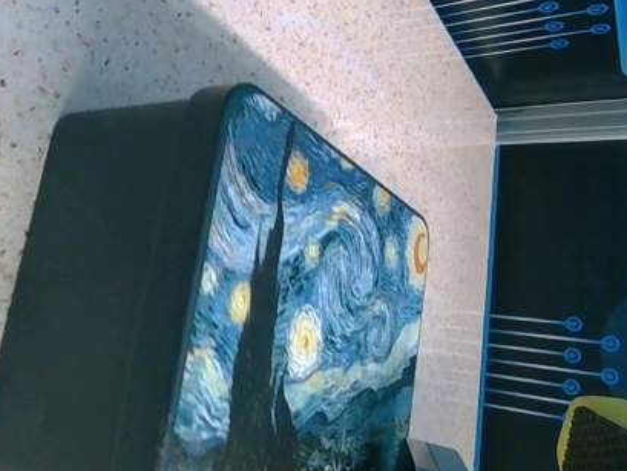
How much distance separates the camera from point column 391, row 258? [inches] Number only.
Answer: 10.2
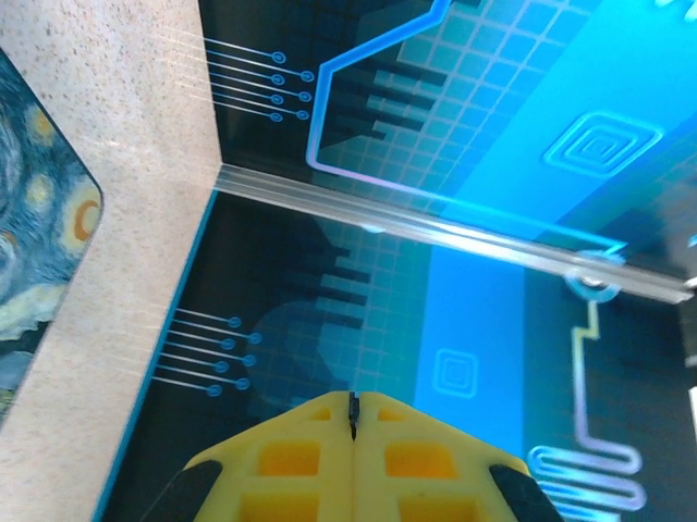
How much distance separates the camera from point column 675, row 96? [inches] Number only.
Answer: 19.4
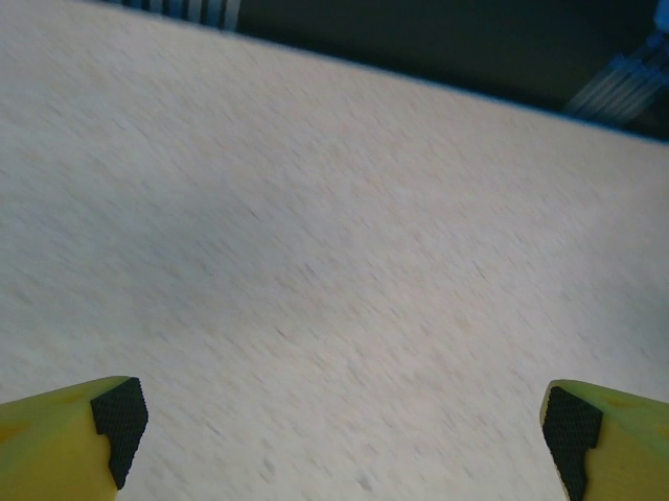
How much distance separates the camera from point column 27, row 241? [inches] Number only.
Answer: 10.3
